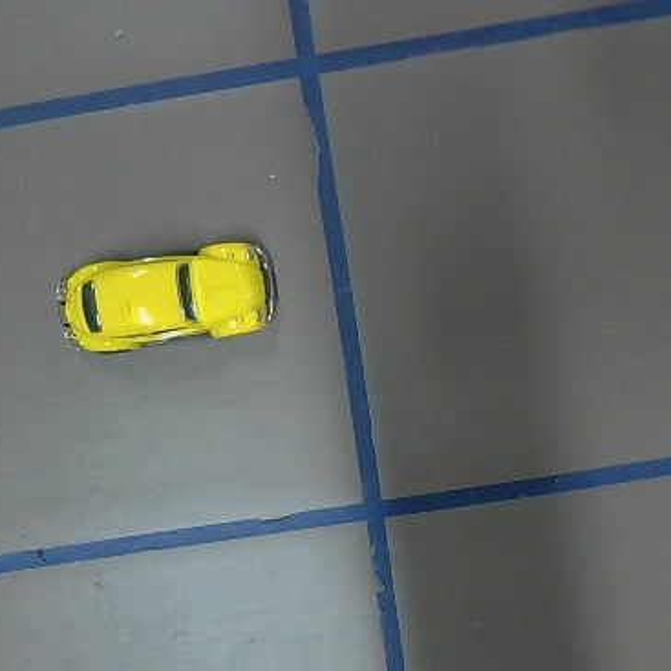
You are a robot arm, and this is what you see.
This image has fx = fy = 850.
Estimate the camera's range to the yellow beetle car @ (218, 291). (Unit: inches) 17.0
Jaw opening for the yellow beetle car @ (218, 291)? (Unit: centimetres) 4.3
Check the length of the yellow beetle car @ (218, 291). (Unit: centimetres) 11.7
